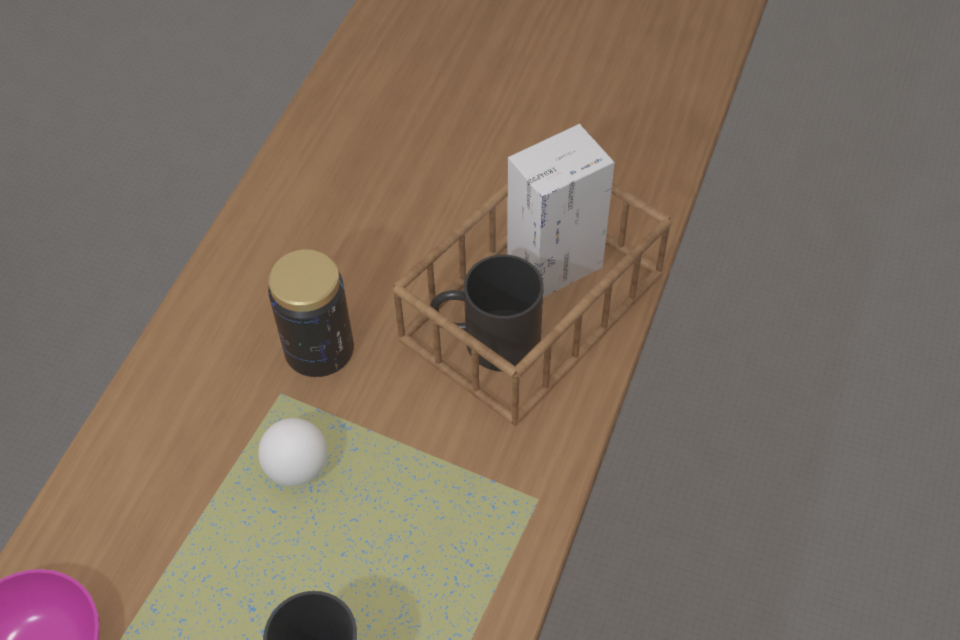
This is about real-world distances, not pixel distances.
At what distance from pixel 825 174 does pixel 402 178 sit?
4.373 feet

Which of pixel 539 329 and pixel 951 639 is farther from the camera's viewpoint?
pixel 951 639

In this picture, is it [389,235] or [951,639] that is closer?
[389,235]

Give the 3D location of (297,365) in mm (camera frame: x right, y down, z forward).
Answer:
(-189, 47, 1266)

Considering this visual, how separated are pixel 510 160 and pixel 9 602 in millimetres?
632

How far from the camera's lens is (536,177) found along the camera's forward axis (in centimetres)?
120.7

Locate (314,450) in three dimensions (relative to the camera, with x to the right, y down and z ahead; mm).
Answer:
(-159, 125, 1172)

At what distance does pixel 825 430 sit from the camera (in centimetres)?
215.7

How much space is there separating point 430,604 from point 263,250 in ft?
1.53

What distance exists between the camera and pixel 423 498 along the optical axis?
1.20 meters

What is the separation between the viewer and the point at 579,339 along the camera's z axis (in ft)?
4.11

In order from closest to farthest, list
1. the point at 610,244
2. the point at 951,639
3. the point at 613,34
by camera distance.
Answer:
the point at 610,244 < the point at 613,34 < the point at 951,639

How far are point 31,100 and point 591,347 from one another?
5.953 feet

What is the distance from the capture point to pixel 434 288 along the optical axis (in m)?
1.29

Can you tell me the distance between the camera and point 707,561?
2019mm

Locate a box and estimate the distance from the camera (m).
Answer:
[560,206], 1.223 m

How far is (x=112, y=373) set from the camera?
224.5 cm

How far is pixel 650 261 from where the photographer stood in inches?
53.17

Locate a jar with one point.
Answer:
[311, 312]
